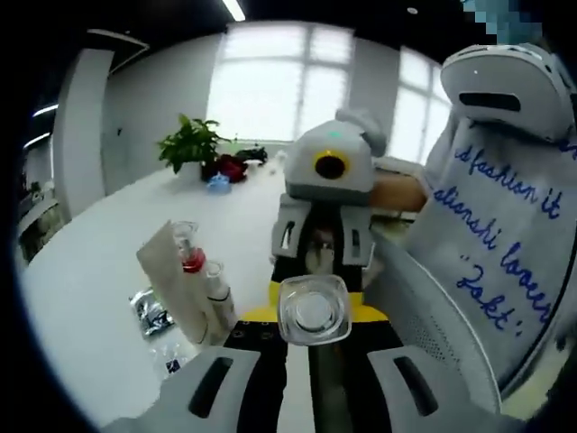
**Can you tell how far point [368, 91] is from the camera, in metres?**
1.83 m.

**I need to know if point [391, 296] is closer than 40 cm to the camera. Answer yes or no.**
yes

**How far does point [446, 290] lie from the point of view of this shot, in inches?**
Approximately 6 in.

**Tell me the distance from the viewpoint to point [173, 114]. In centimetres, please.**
Somewhere near 167 cm.

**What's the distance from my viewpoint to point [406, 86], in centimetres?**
Roughly 177 cm from the viewpoint.

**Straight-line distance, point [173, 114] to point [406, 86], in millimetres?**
My estimate is 3002 mm.

